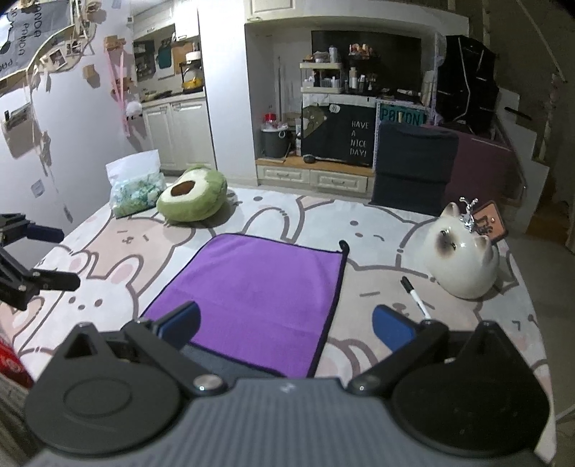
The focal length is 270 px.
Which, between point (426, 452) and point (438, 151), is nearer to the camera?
point (426, 452)

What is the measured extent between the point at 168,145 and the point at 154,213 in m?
2.237

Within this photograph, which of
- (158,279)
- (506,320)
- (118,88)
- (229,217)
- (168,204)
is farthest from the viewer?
(118,88)

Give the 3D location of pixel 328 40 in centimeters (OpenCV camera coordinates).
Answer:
(34.4, -171.7, 175.4)

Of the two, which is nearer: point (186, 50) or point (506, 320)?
point (506, 320)

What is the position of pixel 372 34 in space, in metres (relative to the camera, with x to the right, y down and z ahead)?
(0.694, -1.709, 1.591)

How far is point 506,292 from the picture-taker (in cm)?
38.5

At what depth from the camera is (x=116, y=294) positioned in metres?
0.436

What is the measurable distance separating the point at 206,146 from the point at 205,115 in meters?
0.324

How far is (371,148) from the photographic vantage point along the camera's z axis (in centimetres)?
194.8

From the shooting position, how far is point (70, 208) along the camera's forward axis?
0.835 metres

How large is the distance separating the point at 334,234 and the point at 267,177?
6.214ft

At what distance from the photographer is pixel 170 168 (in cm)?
266.8

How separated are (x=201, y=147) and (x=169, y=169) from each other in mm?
576

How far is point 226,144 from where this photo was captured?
7.442 ft

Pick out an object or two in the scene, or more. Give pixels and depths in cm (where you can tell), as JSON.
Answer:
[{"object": "dark cloth", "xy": [345, 140], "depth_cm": 199.5}, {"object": "teal plate", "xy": [401, 116], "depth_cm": 165.8}, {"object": "grey banner", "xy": [22, 40]}, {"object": "bench", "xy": [377, 230], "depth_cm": 56.0}]

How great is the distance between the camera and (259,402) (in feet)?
0.165

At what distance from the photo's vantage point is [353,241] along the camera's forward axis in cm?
53.4
